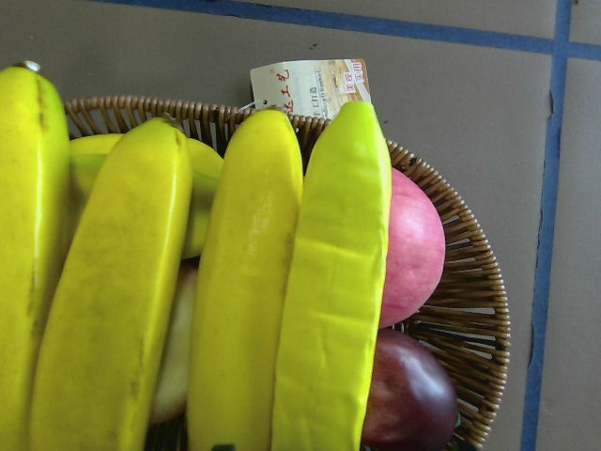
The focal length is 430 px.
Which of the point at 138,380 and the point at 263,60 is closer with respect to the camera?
the point at 138,380

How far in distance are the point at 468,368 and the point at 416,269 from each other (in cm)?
9.0

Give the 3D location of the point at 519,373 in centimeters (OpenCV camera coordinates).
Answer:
(13.8, 9.5, 27.5)

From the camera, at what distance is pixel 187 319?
0.174m

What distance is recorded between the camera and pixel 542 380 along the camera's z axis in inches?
10.87

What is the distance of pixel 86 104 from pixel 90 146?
0.106ft

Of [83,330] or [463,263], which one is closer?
[83,330]

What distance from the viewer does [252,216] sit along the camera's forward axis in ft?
0.528

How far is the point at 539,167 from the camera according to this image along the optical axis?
277mm

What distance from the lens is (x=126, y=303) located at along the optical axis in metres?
0.149

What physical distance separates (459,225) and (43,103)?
0.661ft

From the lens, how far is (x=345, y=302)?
0.146m

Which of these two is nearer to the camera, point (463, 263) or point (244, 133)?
point (244, 133)

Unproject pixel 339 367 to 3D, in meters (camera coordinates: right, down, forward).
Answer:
(0.013, 0.048, 0.145)

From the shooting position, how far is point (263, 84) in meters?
0.258

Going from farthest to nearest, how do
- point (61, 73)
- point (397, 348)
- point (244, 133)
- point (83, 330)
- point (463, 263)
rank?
point (61, 73) > point (463, 263) > point (397, 348) > point (244, 133) > point (83, 330)

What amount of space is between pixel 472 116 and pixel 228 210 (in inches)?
7.28

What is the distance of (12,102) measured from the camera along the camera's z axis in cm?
16.5

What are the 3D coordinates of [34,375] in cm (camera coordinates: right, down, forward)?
(-9.6, 5.4, 15.5)

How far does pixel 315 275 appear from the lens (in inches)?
5.85

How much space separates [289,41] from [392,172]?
0.123m

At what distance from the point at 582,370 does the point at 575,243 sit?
8.2cm

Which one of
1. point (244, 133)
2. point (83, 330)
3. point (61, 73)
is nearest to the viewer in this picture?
point (83, 330)
